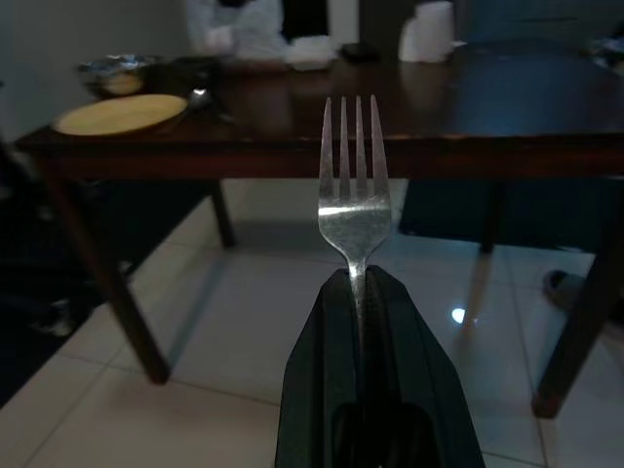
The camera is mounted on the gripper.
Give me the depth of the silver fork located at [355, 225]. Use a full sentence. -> The camera is separated from the silver fork located at [355, 225] by 116 mm.
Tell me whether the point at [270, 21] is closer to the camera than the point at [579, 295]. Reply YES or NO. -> NO
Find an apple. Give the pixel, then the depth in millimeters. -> I can't find the apple in this picture.
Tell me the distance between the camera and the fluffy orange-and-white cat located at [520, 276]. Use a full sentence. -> I don't see the fluffy orange-and-white cat anywhere in the frame.
